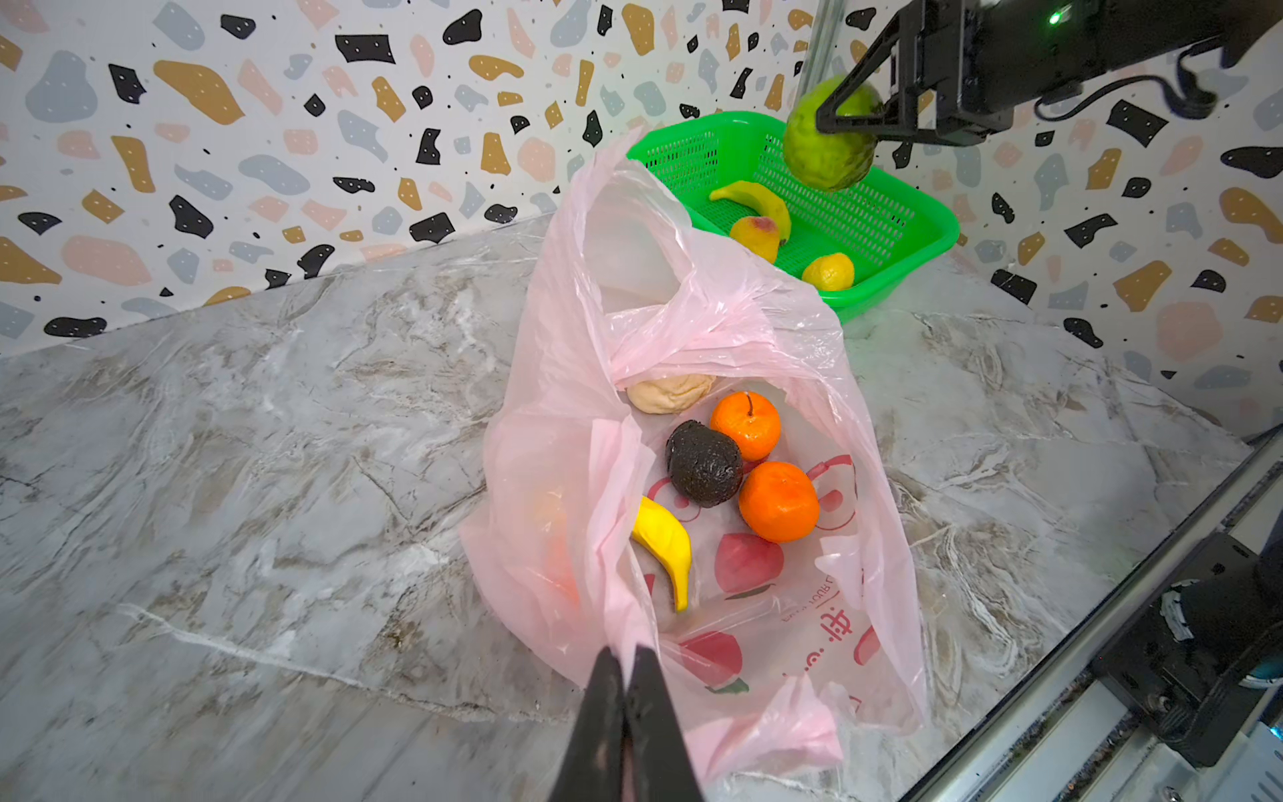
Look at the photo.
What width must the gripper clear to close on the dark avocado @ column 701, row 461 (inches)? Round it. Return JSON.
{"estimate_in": 3}
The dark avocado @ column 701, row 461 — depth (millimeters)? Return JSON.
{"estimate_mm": 361}
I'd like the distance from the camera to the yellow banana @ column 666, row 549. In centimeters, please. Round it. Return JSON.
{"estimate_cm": 35}
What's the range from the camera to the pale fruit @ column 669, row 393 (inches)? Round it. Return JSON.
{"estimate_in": 16}
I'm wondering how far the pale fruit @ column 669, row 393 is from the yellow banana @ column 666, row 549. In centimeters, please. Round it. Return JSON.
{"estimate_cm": 12}
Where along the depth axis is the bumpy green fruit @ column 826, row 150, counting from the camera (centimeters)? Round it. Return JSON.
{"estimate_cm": 36}
